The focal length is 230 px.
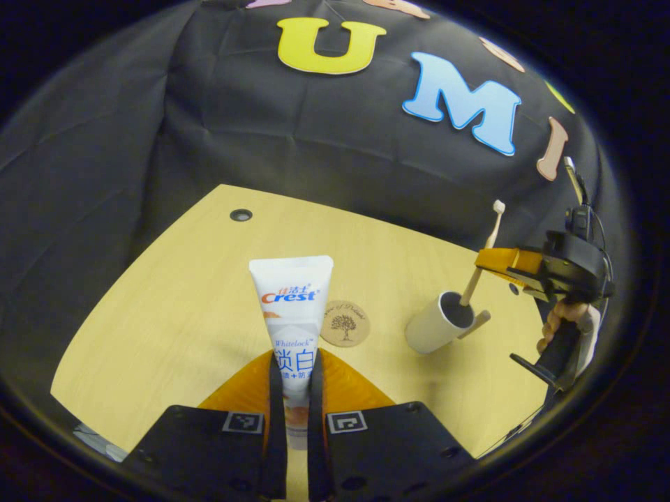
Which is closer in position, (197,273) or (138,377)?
(138,377)

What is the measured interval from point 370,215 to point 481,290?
49.5cm

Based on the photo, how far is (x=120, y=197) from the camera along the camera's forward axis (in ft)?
1.74

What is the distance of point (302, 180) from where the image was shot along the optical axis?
0.76 metres

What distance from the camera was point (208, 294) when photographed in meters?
0.33

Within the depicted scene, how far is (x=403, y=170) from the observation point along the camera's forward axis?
0.68 m

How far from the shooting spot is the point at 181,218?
46.5 centimetres

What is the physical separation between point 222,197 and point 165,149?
568 mm

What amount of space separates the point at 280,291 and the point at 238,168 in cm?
84.0

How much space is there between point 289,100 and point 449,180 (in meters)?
0.63

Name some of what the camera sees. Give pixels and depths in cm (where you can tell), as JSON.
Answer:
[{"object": "brush", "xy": [472, 282]}, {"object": "desk", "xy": [185, 314], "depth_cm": 28.7}, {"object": "cup", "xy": [439, 323], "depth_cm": 32.4}, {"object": "paste", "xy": [291, 300], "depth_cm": 8.9}]

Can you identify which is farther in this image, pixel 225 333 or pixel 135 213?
pixel 135 213

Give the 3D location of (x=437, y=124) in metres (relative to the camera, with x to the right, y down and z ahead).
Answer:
(0.362, -0.462, 0.555)

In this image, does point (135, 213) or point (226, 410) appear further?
point (135, 213)

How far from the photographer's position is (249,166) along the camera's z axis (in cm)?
73.9

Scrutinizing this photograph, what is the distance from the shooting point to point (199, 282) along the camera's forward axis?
0.35m

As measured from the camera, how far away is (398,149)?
64.1 centimetres

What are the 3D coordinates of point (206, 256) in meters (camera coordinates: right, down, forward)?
(-0.263, 0.012, 0.399)
